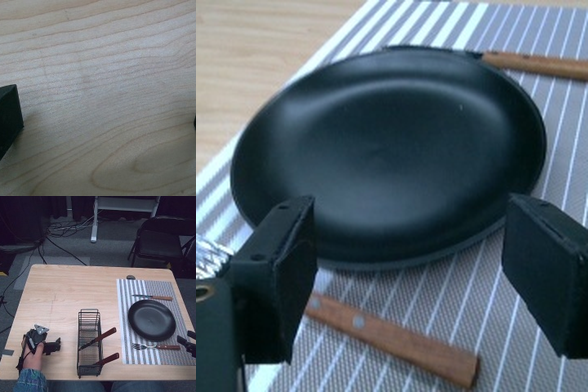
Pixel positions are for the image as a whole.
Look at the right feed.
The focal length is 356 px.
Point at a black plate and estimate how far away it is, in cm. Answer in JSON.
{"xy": [387, 151], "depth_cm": 26.5}
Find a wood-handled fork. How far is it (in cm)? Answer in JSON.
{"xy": [387, 332], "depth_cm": 17.7}
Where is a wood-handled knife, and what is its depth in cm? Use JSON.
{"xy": [544, 68], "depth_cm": 29.7}
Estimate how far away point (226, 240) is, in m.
0.240
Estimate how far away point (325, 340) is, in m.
0.189
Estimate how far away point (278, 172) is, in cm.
26.3
